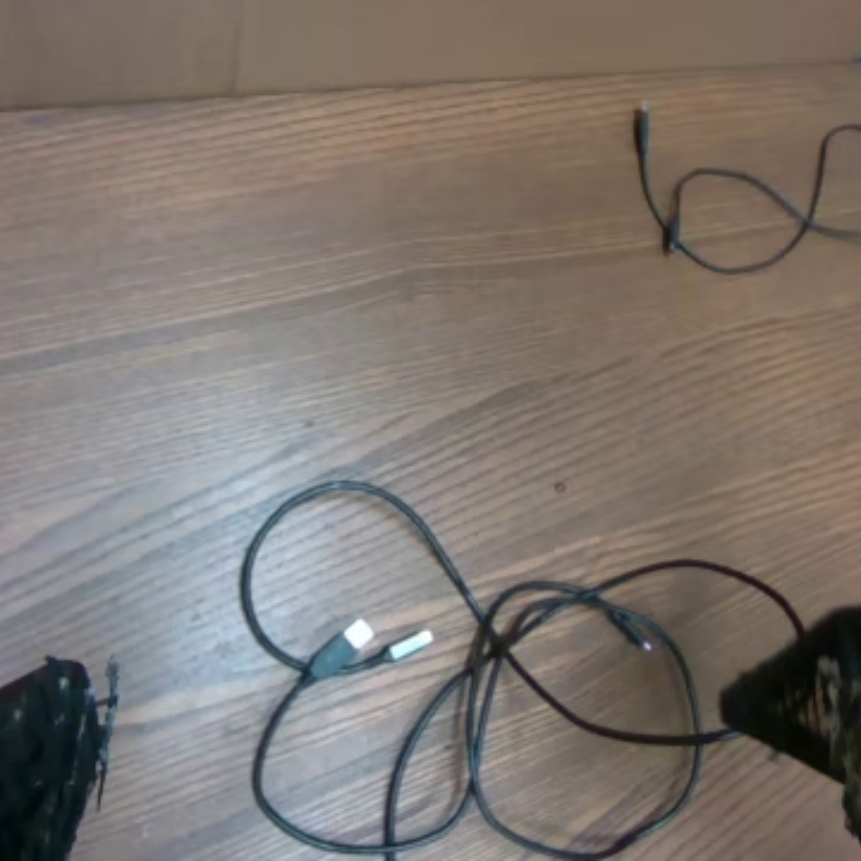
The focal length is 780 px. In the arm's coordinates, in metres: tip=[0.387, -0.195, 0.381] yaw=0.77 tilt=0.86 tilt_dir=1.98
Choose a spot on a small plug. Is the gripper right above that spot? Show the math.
Small plug: at (338, 654)
Where the gripper would land: (211, 700)
Error right in the image ~ 0.069 m
Error up in the image ~ 0.027 m
Image right, in the arm's axes = (cos(yaw), sin(yaw)) = (cos(0.77), sin(0.77)) = (0.718, 0.696)
Image up, in the arm's axes = (-sin(yaw), cos(yaw)) = (-0.696, 0.718)
Move = error right * image right + error up * image up = 0.069 * (0.718, 0.696) + 0.027 * (-0.696, 0.718) = (0.031, 0.067) m
Target = tip + move = (0.387, -0.195) + (0.031, 0.067) = (0.418, -0.128) m
Distance to move = sqrt(0.031**2 + 0.067**2) = 0.074 m
Lined up (within 0.02 m)? 0.074 >= 0.02, so no
